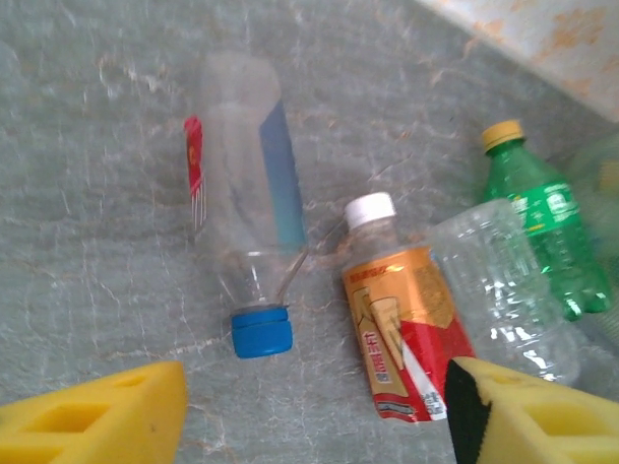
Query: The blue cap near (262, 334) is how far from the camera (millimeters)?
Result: 194 mm or so.
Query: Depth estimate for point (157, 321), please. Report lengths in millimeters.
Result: Point (157, 321) sits about 214 mm away.
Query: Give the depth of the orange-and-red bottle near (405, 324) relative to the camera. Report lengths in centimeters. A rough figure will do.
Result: 21 cm, roughly.
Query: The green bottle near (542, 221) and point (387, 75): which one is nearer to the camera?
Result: It's the green bottle near (542, 221).
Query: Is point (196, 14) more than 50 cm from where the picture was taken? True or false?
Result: False.
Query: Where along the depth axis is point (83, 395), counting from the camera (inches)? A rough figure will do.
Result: Close to 3 in.
